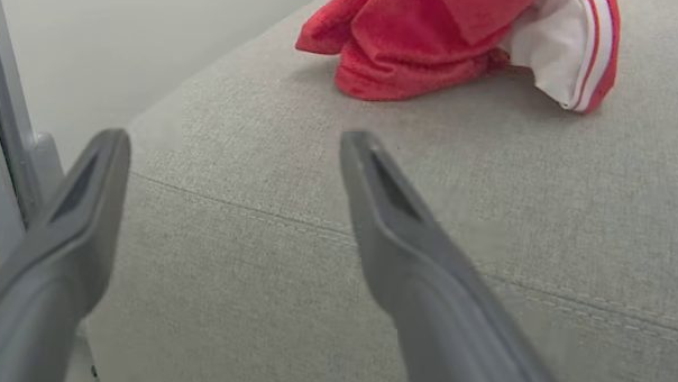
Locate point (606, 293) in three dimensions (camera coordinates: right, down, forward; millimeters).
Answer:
(121, 45, 280)

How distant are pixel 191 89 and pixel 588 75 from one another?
11.60 inches

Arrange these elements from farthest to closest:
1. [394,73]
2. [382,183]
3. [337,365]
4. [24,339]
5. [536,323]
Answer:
[394,73], [337,365], [536,323], [382,183], [24,339]

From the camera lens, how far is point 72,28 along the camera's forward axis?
0.622 meters

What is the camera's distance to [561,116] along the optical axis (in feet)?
1.186

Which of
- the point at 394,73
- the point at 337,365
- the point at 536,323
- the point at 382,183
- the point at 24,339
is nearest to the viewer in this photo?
the point at 24,339

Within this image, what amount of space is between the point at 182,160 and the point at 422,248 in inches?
12.42

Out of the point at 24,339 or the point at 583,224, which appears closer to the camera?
the point at 24,339

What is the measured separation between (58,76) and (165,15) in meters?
0.229

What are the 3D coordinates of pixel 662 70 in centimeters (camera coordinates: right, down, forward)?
(22.7, -8.7, 41.1)

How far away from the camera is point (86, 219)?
0.261 ft

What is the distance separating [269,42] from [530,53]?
0.835 feet

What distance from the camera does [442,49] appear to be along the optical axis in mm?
369

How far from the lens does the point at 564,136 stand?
348 millimetres

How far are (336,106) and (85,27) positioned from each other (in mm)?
434

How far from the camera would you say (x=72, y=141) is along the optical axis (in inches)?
26.43

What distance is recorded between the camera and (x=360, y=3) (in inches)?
15.24

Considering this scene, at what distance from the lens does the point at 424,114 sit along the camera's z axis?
1.221 ft

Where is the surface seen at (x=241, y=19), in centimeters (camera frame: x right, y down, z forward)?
(-18.5, -33.3, 102.2)

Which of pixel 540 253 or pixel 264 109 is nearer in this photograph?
pixel 540 253

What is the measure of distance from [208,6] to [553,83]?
69.6 centimetres

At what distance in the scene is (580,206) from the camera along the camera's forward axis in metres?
0.306

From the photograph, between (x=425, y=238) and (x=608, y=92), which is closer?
(x=425, y=238)
